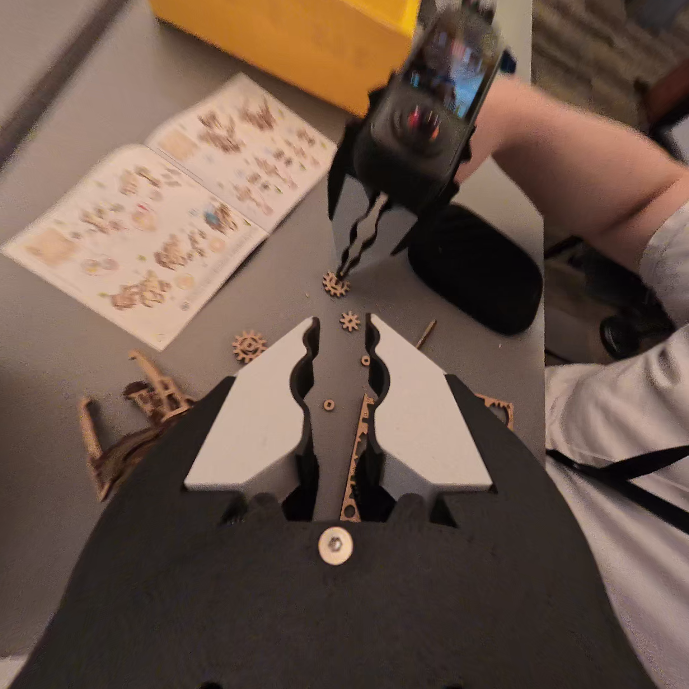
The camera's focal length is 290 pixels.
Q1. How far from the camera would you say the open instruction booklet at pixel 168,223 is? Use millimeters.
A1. 261 mm

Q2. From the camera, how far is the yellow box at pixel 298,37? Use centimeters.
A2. 30.7 cm

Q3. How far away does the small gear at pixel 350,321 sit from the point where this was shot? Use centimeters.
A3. 30.1 cm

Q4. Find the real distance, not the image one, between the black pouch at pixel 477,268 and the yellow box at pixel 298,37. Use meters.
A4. 0.317 m

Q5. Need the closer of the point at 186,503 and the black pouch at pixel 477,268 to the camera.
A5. The point at 186,503

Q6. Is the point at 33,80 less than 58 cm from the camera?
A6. Yes

